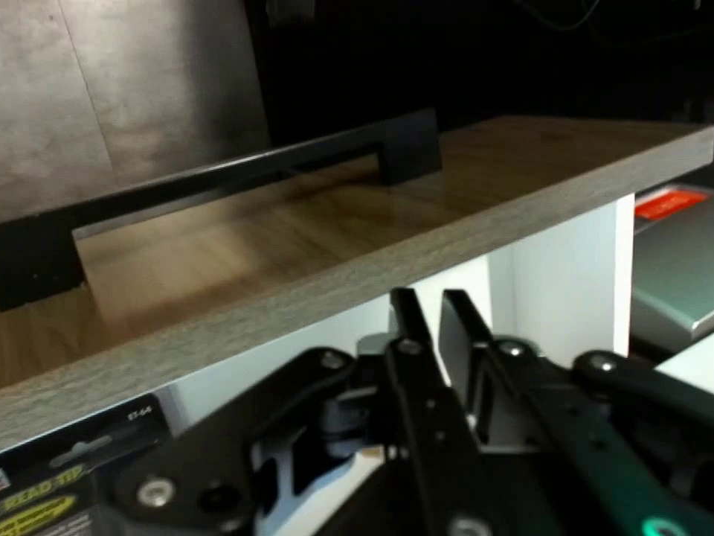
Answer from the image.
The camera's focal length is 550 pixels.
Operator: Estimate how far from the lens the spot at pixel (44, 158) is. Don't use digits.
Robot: eighty-six centimetres
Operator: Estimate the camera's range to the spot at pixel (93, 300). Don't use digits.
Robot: twenty-one centimetres
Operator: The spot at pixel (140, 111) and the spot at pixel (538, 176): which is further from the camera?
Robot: the spot at pixel (140, 111)
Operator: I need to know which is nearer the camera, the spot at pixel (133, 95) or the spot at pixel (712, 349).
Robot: the spot at pixel (712, 349)
